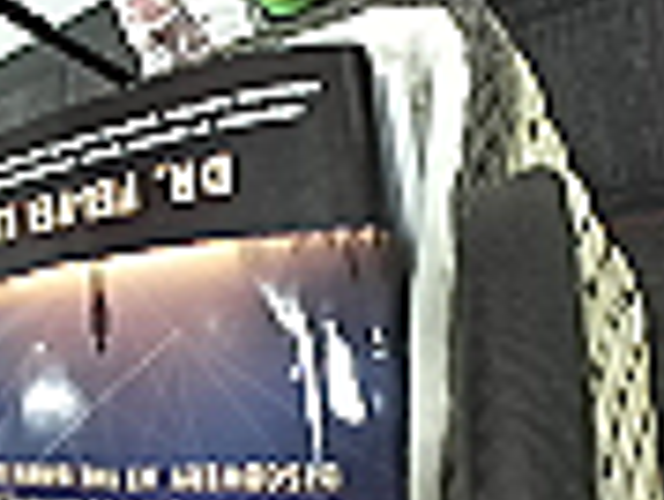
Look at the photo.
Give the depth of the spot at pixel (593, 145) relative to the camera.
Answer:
77.6 cm.
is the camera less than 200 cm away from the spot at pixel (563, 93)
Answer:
Yes.
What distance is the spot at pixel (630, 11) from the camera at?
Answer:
79.9 cm.
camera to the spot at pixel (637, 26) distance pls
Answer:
78.6 cm.
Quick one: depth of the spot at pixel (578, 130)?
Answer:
79.3 cm.
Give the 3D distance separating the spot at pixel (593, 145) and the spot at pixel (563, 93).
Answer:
8.6 cm.
